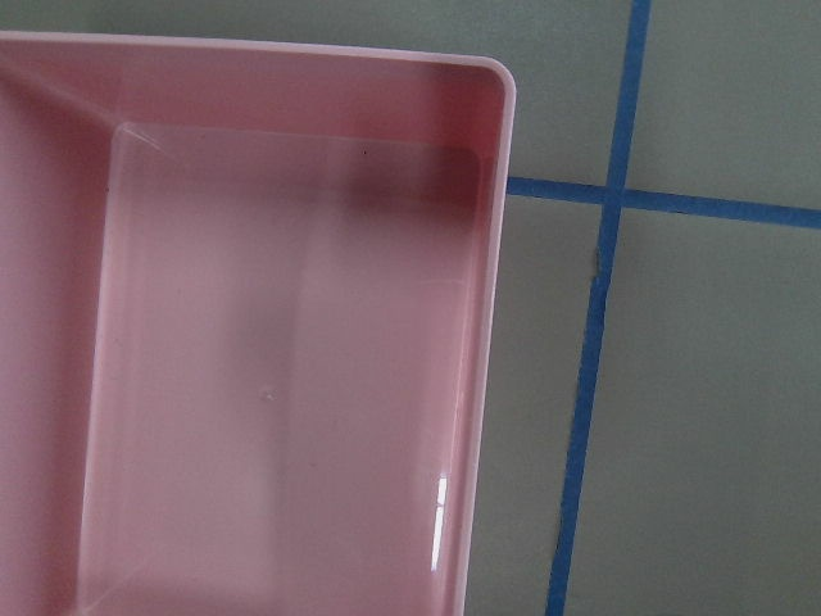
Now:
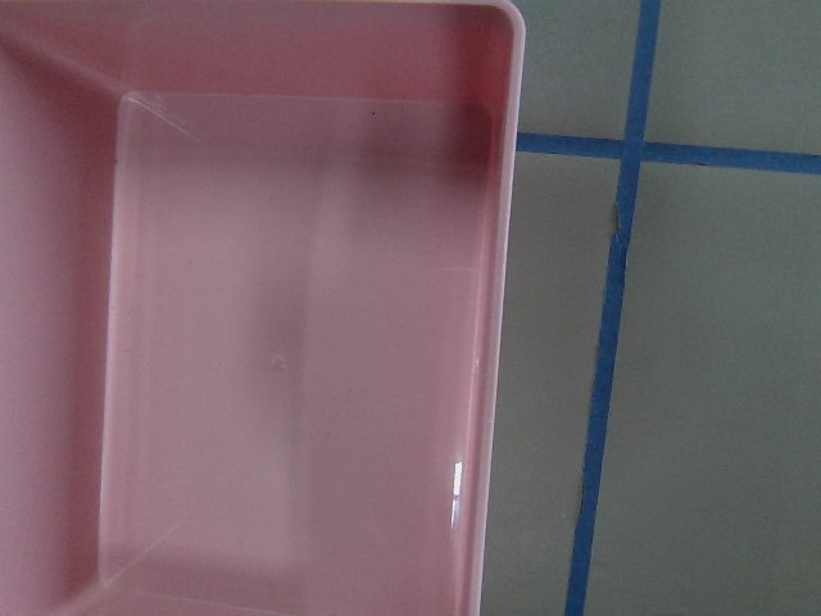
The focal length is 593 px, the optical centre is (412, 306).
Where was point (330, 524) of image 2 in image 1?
[311, 553]
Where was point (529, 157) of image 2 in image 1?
[514, 199]
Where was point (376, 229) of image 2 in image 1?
[365, 264]
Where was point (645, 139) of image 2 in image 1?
[626, 186]
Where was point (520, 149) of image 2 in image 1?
[508, 191]
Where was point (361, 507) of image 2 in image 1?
[342, 537]
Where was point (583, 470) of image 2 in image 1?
[560, 504]
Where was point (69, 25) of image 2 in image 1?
[69, 60]
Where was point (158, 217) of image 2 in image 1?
[148, 245]
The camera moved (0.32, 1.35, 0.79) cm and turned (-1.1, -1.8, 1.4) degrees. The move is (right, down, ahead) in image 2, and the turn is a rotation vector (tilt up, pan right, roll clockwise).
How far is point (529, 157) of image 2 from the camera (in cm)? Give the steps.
Same point in image 1: (514, 199)
Lens distortion: small
Corrected for the turn = (514, 199) rotated by (1.1, 1.8, -1.4) degrees = (531, 184)
Parallax in y = 184 - 157 = 27 px
Pixels from centre = 184 - 306 = -122 px
Depth = (focal length · move down - pixels from centre · move ahead) / parallax = (593 · 1.35 - (-122) · 0.79) / 27 = (800.55 - (-96.38)) / 27 = 896.93 / 27 = 33.2 cm
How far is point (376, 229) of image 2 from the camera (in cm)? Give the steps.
Same point in image 1: (365, 264)
Lens distortion: small
Corrected for the turn = (365, 264) rotated by (1.1, 1.8, -1.4) degrees = (382, 254)
Parallax in y = 254 - 229 = 25 px
Pixels from centre = 254 - 306 = -52 px
Depth = (focal length · move down - pixels from centre · move ahead) / parallax = (593 · 1.35 - (-52) · 0.79) / 25 = (800.55 - (-41.08)) / 25 = 841.63 / 25 = 33.7 cm
